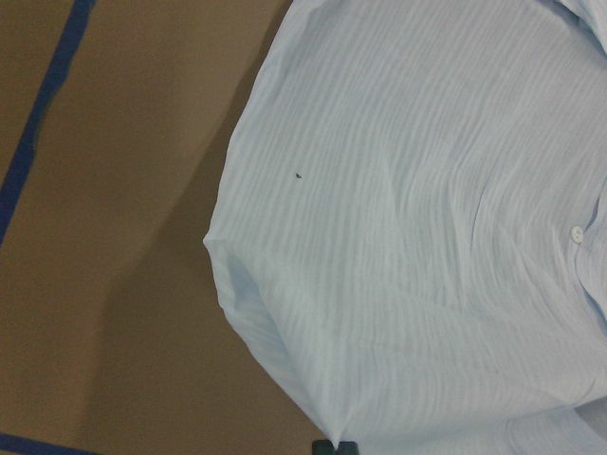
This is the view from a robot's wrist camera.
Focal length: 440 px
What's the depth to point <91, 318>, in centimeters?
~25.1 cm
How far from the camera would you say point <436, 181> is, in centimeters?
~29.4 cm
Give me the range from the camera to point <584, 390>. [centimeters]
~31.1 cm
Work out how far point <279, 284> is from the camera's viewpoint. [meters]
~0.198 m
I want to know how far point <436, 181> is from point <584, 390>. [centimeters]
~18.4 cm
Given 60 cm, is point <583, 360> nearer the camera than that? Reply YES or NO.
YES
